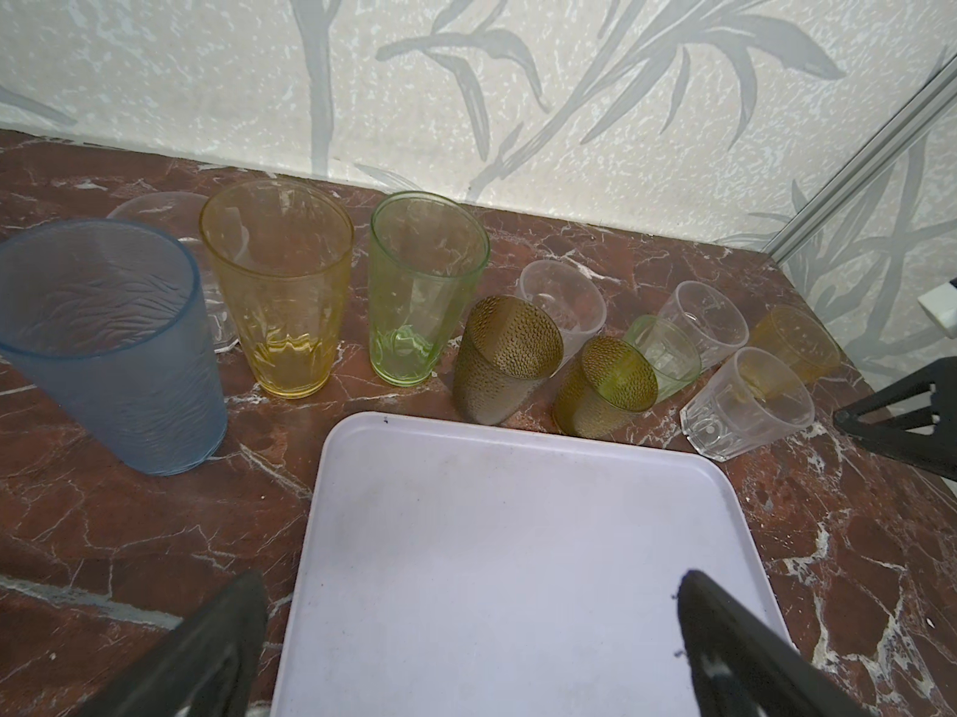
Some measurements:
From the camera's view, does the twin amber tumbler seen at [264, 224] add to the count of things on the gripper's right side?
No.

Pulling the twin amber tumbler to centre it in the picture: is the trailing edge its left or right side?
Left.

